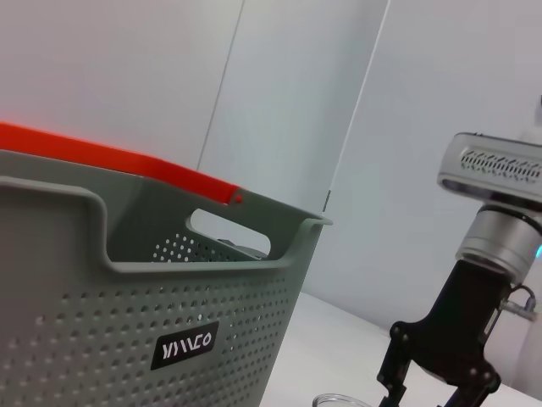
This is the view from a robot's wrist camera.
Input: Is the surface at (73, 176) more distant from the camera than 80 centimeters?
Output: no
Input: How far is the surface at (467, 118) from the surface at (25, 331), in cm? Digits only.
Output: 81.6
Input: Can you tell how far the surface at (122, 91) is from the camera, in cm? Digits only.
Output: 54.8
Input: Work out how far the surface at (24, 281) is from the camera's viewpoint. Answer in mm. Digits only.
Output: 228
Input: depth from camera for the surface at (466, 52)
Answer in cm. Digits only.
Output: 88.6
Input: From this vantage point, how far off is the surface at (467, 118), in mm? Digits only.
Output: 883
